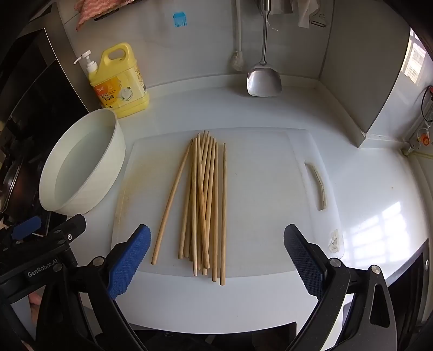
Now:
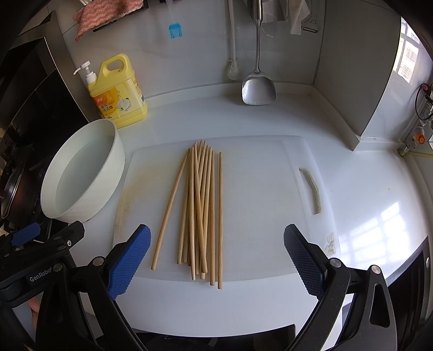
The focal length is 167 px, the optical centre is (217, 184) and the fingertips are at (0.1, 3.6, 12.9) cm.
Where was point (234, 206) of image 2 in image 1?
[238, 199]
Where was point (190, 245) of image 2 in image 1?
[192, 239]
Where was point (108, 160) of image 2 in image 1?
[108, 151]
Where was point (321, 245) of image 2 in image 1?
[324, 243]
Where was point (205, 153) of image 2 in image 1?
[209, 144]
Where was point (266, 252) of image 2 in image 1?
[270, 248]
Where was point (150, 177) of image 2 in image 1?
[151, 168]
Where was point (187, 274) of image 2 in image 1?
[188, 269]
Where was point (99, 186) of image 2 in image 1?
[98, 178]
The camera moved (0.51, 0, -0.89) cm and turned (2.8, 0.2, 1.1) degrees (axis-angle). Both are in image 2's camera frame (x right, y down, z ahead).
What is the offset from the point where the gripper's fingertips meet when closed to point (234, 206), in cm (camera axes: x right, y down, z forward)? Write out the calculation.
Same point in image 1: (238, 199)
Lens distortion: small
Corrected for the turn = (238, 199) rotated by (-2.8, -0.2, -1.1) degrees = (238, 207)
Disparity in x = 238 − 234 = 4 px, too small to triangulate
Depth by eye ≈ 26.4 cm
Right of the camera ≈ 2.8 cm
Down from the camera ≈ 3.6 cm
From the fingertips = (right, down, depth) − fingertips = (2.8, 3.6, 26.4) − (0.1, 3.6, 12.9) = (2.7, 0.0, 13.5) cm
Is that point where the fingertips would close? no
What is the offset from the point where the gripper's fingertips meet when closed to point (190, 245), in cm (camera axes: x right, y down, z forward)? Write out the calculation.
Same point in image 1: (192, 239)
Lens distortion: small
Corrected for the turn = (192, 239) rotated by (-2.8, -0.2, -1.1) degrees = (192, 249)
Disparity in y = 249 − 245 = 4 px, too small to triangulate
Depth by eye ≈ 22.6 cm
Right of the camera ≈ -3.8 cm
Down from the camera ≈ 8.8 cm
From the fingertips = (right, down, depth) − fingertips = (-3.8, 8.8, 22.6) − (0.1, 3.6, 12.9) = (-3.9, 5.2, 9.7) cm
Is that point where the fingertips would close? no
